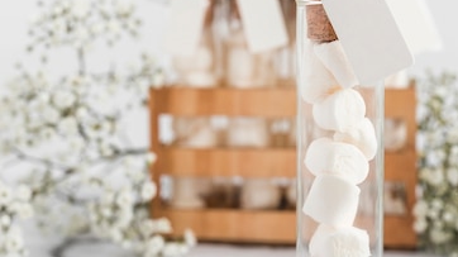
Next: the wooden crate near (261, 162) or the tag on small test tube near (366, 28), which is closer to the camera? tag on small test tube
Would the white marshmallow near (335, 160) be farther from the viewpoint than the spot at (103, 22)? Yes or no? No.
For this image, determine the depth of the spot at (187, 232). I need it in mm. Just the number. 473
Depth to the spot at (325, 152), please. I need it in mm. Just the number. 358
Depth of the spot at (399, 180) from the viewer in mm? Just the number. 469
